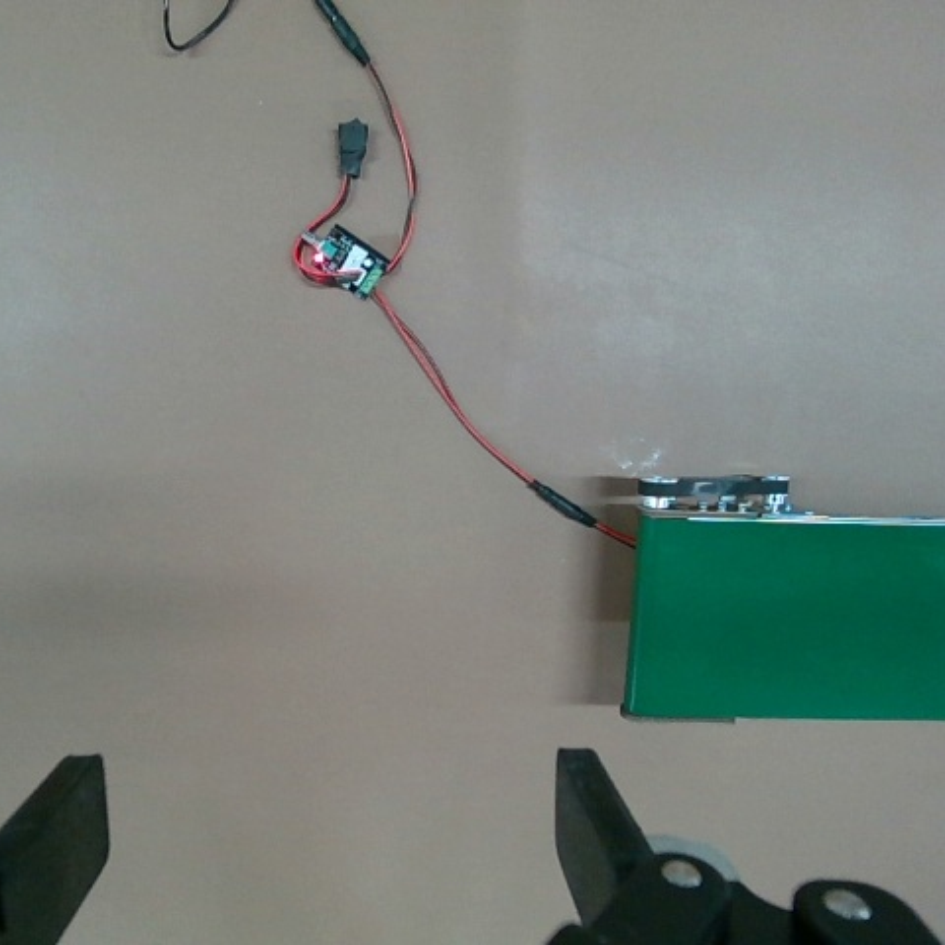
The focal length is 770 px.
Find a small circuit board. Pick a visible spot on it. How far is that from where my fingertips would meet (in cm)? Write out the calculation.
Where the fingertips would meet: pixel (336, 769), depth: about 16.4 cm
Small circuit board: pixel (345, 254), depth: about 55.6 cm
Ahead = object depth - fingertip depth = 55.6 - 16.4 = 39.2 cm
Right of the fingertips: about -1.8 cm
Down from the fingertips: about -22.7 cm
Straight-line distance = sqrt(ahead^2 + right^2 + down^2) = sqrt(39.2^2 + (-1.8)^2 + (-22.7)^2) = 45.3 cm
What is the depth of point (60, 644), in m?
0.61
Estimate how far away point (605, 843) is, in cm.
11.6
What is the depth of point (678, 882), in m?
0.10
